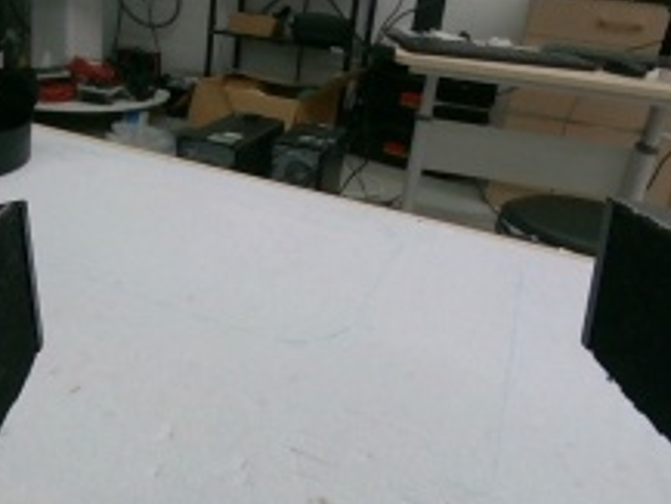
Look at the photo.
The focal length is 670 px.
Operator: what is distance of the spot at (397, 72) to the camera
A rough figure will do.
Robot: About 279cm.
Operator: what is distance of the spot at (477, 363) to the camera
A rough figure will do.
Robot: About 31cm.
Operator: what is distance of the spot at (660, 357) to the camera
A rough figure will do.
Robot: About 9cm.
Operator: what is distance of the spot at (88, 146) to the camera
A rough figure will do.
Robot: About 52cm.
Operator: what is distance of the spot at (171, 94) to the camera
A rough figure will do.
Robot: About 319cm.
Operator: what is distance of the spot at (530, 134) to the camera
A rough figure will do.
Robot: About 180cm.
